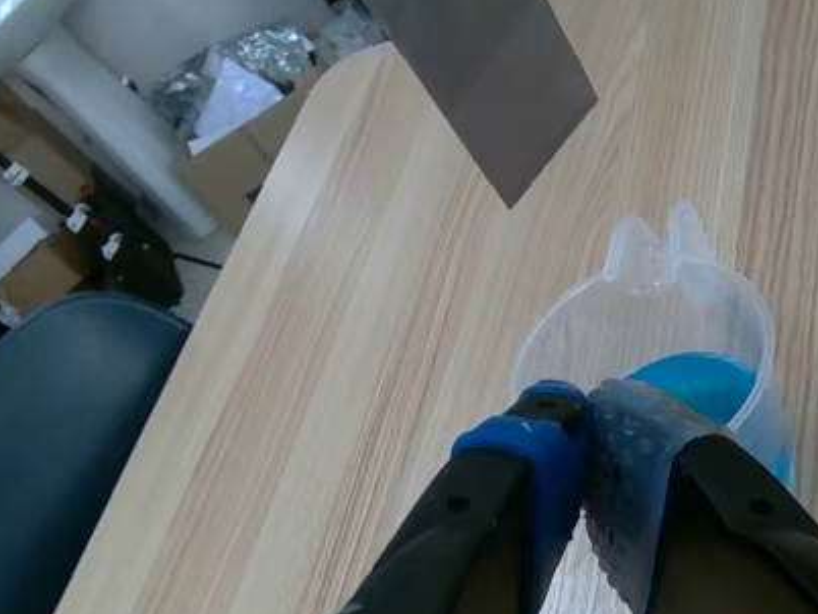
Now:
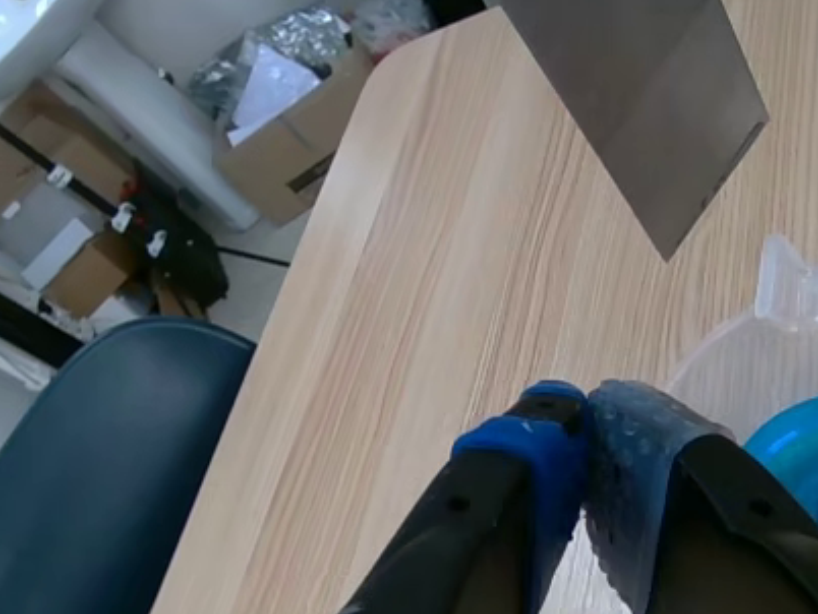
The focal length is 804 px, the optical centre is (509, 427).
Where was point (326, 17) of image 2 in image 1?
[292, 36]
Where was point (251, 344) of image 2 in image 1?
[186, 324]
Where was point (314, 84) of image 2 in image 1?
[276, 99]
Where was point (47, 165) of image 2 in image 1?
[4, 163]
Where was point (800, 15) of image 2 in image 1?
[694, 42]
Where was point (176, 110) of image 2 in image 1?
[137, 117]
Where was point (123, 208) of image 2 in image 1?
[78, 209]
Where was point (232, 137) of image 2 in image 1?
[193, 146]
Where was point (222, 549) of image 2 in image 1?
[148, 509]
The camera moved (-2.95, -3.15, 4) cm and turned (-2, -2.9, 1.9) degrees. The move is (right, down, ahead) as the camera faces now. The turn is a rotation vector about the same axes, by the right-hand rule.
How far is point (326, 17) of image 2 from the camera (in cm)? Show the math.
In image 1: (292, 36)
Lens distortion: small
Without the rotation = (292, 36) rotated by (2, 2.9, -1.9) degrees = (318, 13)
Shift in x = 318 − 326 = -8 px, too small to triangulate
Depth by eye ≈ 202.9 cm
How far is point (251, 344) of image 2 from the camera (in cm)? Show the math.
In image 1: (186, 324)
Lens distortion: small
Without the rotation = (186, 324) rotated by (2, 2.9, -1.9) degrees = (227, 308)
Shift in y = 308 − 344 = -36 px
Pixels from centre = 308 − 427 = -119 px
Depth = (focal length × move down − pixels from centre × move ahead) ÷ shift = (804 × (-3.15) − (-119) × 4) ÷ (-36) = (-2532.6 − (-476)) ÷ (-36) = -2056.6 ÷ (-36) = 57.1 cm
